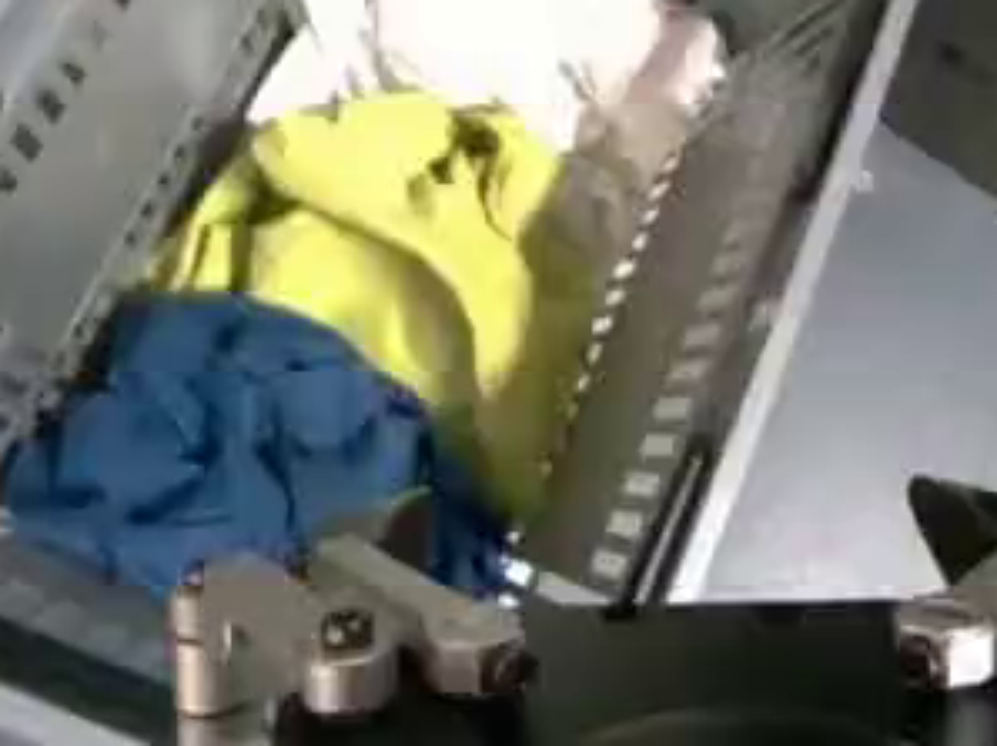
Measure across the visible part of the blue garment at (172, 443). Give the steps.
Physical size ≈ 17.4 cm
Endpoints: (25, 443), (433, 443)
Apparent size = 433 - 25 = 408 px
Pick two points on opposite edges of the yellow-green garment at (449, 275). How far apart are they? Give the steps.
Physical size ≈ 18.0 cm
Endpoints: (247, 145), (576, 357)
Apparent size = sqrt((576 - 247)^2 + (357 - 145)^2) = 391 px
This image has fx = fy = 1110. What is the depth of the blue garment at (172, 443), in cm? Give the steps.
Depth = focal length * physical size / apparent size = 1110 * 17.4 / 408 = 47.3 cm
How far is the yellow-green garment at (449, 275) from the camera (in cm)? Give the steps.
Depth = focal length * physical size / apparent size = 1110 * 18.0 / 391 = 51.1 cm
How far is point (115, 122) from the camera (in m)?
0.463
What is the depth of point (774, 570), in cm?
60.7
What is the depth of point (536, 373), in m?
0.514
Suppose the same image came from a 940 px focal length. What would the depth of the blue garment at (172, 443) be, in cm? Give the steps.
Depth = focal length * physical size / apparent size = 940 * 17.4 / 408 = 40.1 cm
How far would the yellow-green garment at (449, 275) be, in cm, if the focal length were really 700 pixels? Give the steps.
Depth = focal length * physical size / apparent size = 700 * 18.0 / 391 = 32.2 cm
